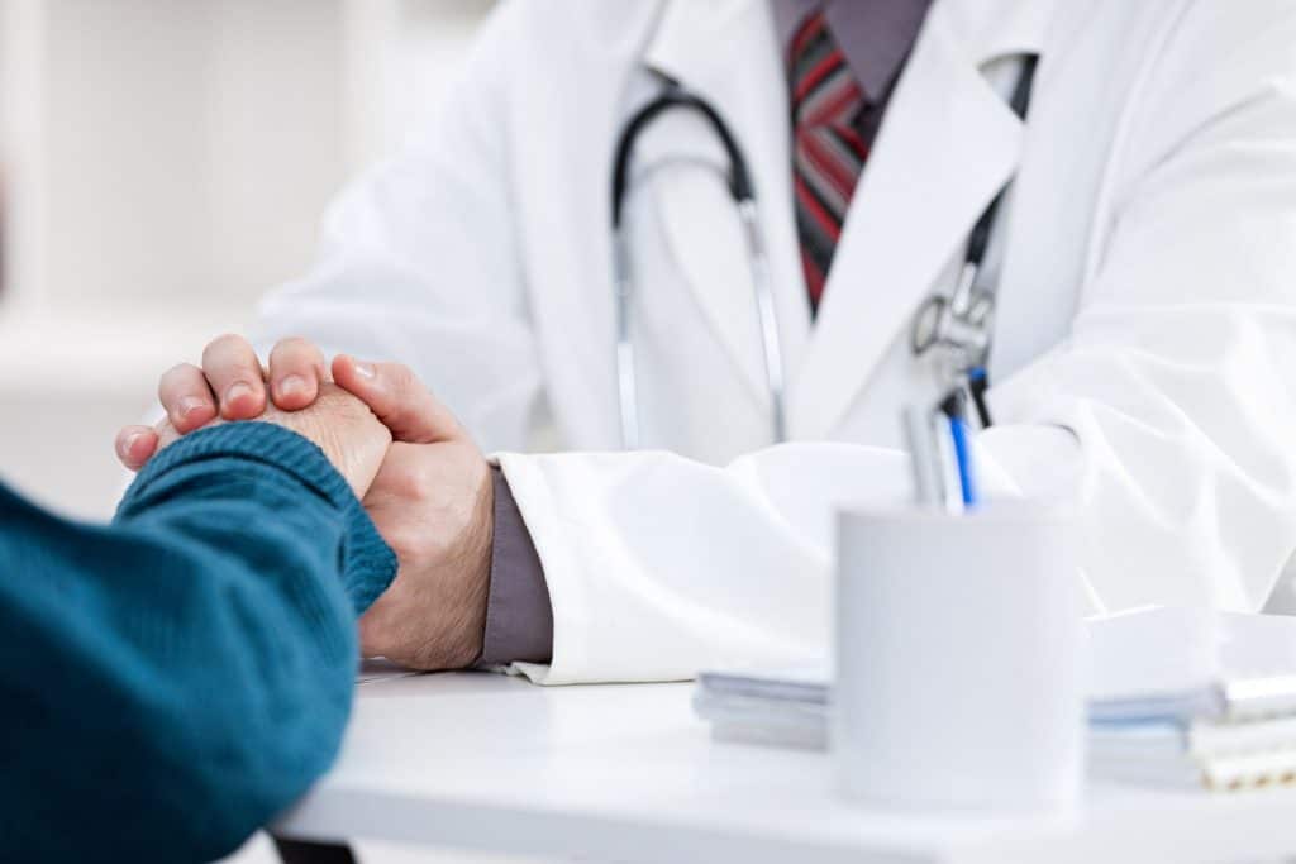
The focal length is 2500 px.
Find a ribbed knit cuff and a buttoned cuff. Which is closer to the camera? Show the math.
Ribbed knit cuff: pixel (299, 468), depth ≈ 89.5 cm
Buttoned cuff: pixel (517, 590), depth ≈ 101.6 cm
Compare the depths: 89.5 < 101.6
Closer to the camera: ribbed knit cuff
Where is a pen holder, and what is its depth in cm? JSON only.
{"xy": [959, 659], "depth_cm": 74.2}
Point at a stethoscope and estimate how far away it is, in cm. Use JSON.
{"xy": [930, 319], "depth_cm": 145.0}
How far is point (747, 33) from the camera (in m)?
1.613
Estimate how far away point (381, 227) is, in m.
1.622
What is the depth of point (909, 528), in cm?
74.3
